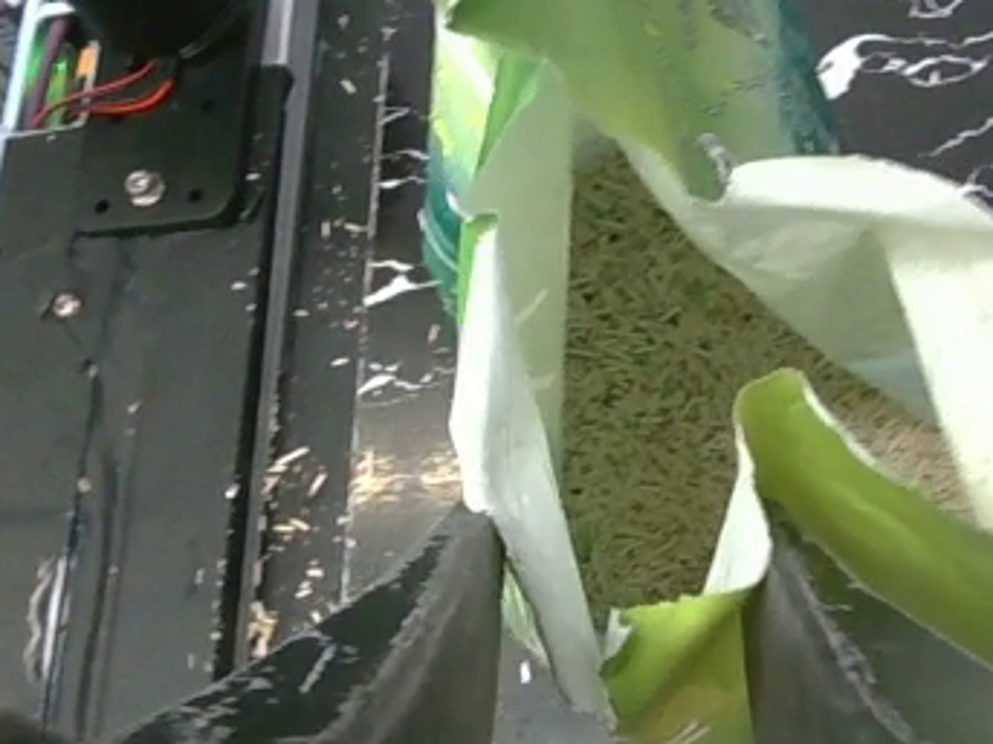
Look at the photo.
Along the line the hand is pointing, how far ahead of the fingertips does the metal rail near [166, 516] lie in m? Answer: 0.141 m.
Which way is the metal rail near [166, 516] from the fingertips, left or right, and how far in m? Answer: Left by 0.165 m.
